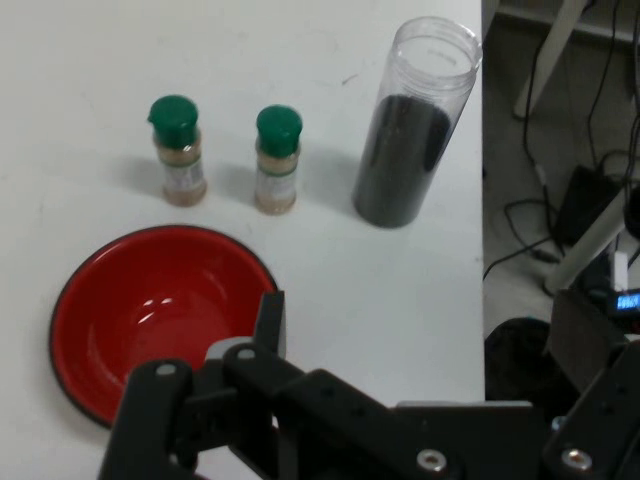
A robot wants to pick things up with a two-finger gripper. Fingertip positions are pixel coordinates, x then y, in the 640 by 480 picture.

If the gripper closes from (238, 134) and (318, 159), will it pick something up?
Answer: Yes

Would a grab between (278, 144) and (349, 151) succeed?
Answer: No

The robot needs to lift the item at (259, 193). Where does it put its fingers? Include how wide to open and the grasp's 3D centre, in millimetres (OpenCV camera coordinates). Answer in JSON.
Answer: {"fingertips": [[242, 144], [313, 149]], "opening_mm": 58, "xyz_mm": [-35, -75, 488]}

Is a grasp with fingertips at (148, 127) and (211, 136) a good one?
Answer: Yes

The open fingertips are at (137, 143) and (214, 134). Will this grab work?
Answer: Yes

